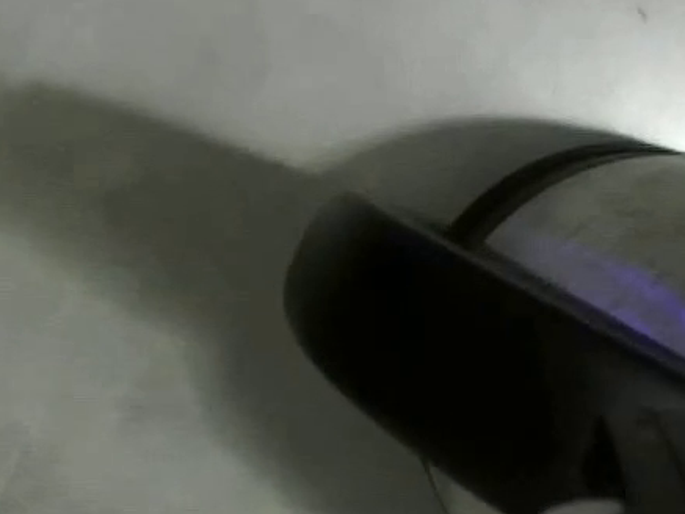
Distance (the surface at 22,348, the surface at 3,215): 4.6 centimeters
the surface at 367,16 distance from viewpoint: 39.3 centimeters
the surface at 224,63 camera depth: 39.2 centimeters
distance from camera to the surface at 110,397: 40.8 centimeters
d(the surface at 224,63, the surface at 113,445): 13.9 centimeters
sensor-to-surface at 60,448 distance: 41.0 centimeters
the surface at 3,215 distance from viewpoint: 39.4 centimeters
